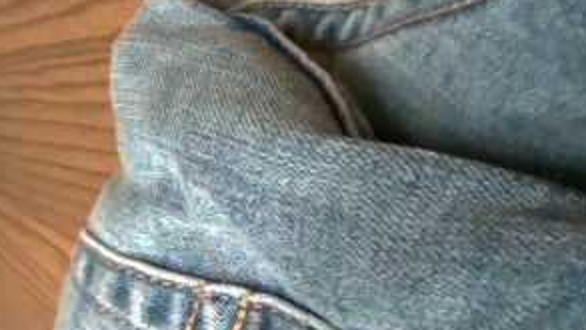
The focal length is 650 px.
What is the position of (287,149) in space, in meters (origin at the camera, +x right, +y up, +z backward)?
(-0.001, 0.003, -0.111)

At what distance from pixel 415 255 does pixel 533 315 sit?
0.019 meters

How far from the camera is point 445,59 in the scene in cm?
10.7

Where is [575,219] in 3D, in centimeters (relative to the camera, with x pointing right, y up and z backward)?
(3.8, -0.7, -8.6)

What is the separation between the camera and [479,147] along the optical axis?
104 millimetres

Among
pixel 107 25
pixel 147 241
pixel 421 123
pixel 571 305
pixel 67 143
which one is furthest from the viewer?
pixel 67 143

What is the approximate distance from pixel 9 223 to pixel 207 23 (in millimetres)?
180

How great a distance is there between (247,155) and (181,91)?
26 millimetres

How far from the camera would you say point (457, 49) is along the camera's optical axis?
105 millimetres

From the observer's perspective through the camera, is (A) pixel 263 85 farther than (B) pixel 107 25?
No

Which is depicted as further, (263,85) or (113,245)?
(113,245)

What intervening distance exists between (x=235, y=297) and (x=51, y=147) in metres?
0.141

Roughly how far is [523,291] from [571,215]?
12 millimetres

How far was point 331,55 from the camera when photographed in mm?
126

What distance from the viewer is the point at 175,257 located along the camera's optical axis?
136 millimetres

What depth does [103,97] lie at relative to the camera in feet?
0.670

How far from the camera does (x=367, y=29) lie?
0.392 feet

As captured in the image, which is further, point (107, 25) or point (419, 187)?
point (107, 25)

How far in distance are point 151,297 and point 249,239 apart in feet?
0.113

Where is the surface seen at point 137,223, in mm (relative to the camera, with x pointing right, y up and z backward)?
(-33, -13, -143)

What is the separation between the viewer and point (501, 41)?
99mm

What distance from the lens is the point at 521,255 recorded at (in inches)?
3.36

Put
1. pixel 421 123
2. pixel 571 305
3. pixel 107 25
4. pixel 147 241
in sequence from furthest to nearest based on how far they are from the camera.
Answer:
pixel 107 25 → pixel 147 241 → pixel 421 123 → pixel 571 305
